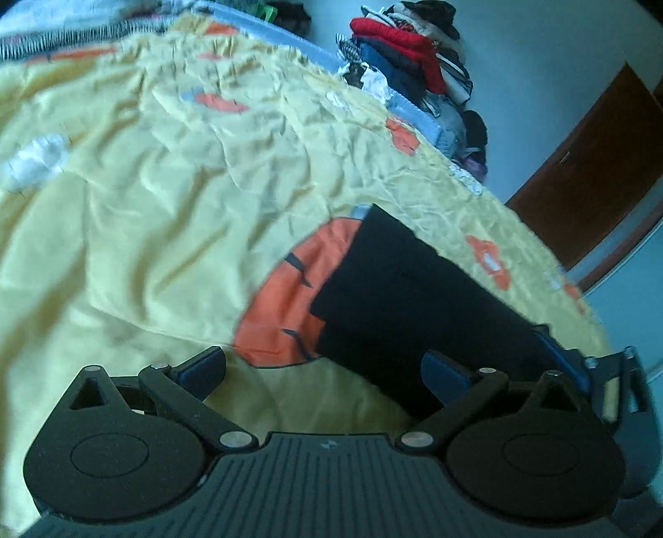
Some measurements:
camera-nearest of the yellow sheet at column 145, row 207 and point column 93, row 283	Point column 93, row 283
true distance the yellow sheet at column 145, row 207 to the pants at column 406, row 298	202 mm
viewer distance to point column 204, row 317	164 mm
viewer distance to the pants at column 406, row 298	230 mm
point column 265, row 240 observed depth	222 mm
